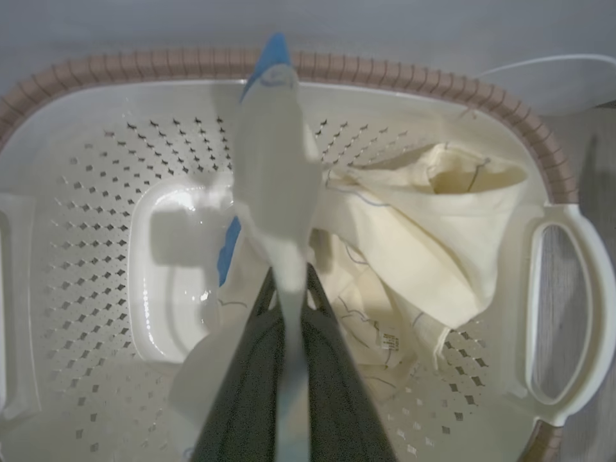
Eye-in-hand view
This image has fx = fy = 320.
[request] Given the spot at [230, 59] and the spot at [126, 269], return the one farther from the camera. Reply in plain English.
[reply] Ranking the spot at [230, 59] and the spot at [126, 269] by depth, the farther comes out as the spot at [126, 269].
[request] Please report the distance between the lens and the spot at [147, 233]. Answer in cm. Reply in plain English.
[reply] The range from the camera to the spot at [147, 233] is 26.8 centimetres.
[request] What's the straight distance from the spot at [554, 319] over to the spot at [126, 269] in cm? Reply in plain English.
[reply] A string stretched from the spot at [554, 319] to the spot at [126, 269] would measure 45.2 centimetres.
[request] Find the depth of the spot at [162, 246]. Answer in cm. Reply in plain English.
[reply] In camera coordinates, the spot at [162, 246] has a depth of 27.1 centimetres.
